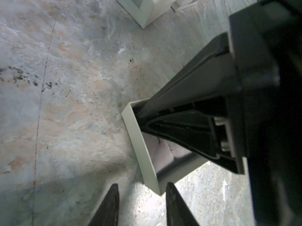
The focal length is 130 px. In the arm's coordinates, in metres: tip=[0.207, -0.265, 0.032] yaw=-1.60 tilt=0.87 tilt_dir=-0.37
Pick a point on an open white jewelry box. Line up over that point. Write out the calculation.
Open white jewelry box: at (140, 142)
Going straight down, the gripper lands at: (130, 182)
Error right in the picture ≈ 0.002 m
Error up in the picture ≈ 0.032 m
Picture right, in the arm's axes = (cos(yaw), sin(yaw)) = (cos(-1.60), sin(-1.60)) = (-0.029, -1.000)
Picture up, in the arm's axes = (-sin(yaw), cos(yaw)) = (1.000, -0.029)
Move = error right × picture right + error up × picture up = 0.002 × (-0.029, -1.000) + 0.032 × (1.000, -0.029) = (0.032, -0.003) m
Target = tip + move = (0.207, -0.265) + (0.032, -0.003) = (0.239, -0.268) m
Length of the move = √(0.032² + (-0.003)²) = 0.032 m
Lined up before the move (within 0.02 m)? 0.032 ≥ 0.02, so no
